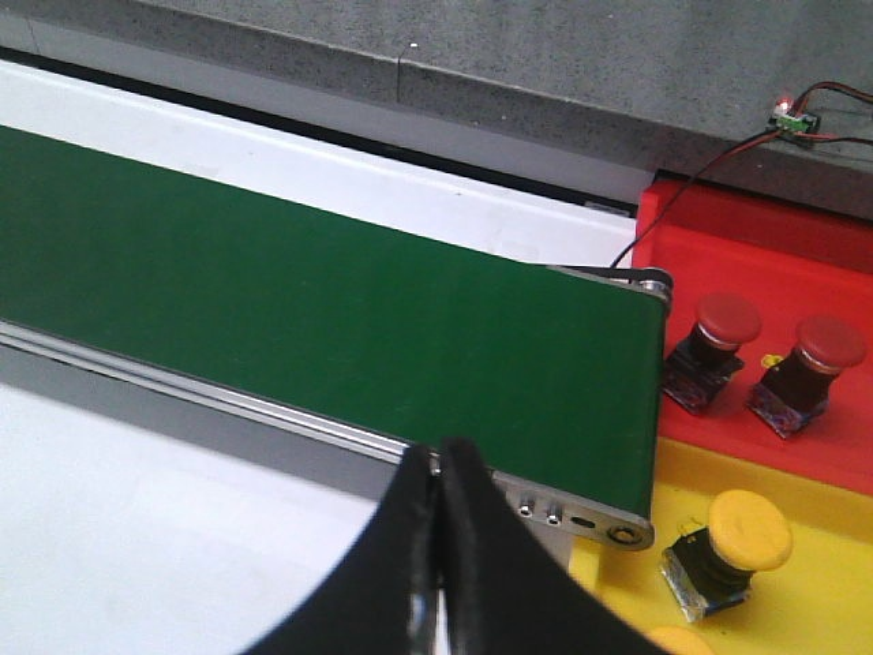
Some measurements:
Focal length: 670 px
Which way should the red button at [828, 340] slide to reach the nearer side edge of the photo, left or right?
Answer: right
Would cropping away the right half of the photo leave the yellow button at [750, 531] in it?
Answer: no
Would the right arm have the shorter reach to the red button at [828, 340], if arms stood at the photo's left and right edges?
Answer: yes
